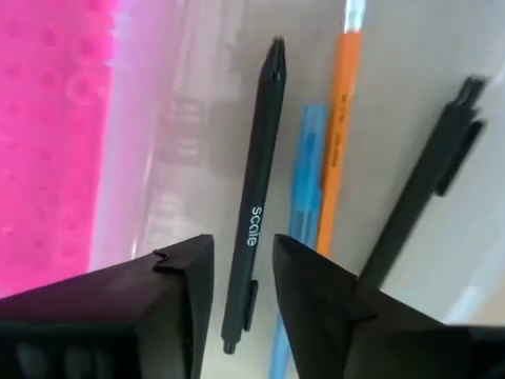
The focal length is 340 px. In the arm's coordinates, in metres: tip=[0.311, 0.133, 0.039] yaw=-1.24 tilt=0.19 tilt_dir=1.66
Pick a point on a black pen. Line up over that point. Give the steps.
Black pen: at (255, 195)
Where the gripper would land: (241, 214)
Error right in the picture ≈ 0.006 m
Error up in the picture ≈ 0.008 m
Picture right, in the arm's axes = (cos(yaw), sin(yaw)) = (cos(-1.24), sin(-1.24)) = (0.325, -0.946)
Picture up, in the arm's axes = (-sin(yaw), cos(yaw)) = (0.946, 0.325)
Move = error right × picture right + error up × picture up = 0.006 × (0.325, -0.946) + 0.008 × (0.946, 0.325) = (0.010, -0.003) m
New position = tip + move = (0.311, 0.133) + (0.010, -0.003) = (0.321, 0.130) m
Length of the move = √(0.010² + (-0.003)²) = 0.010 m
Lined up already (within 0.02 m)? 0.010 < 0.02, so yes
